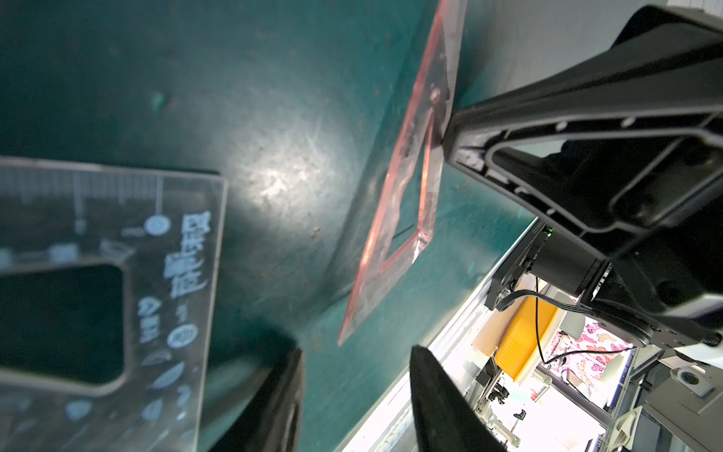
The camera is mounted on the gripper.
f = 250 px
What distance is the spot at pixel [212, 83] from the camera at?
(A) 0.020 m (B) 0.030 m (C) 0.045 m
C
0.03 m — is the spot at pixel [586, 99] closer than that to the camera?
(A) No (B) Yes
A
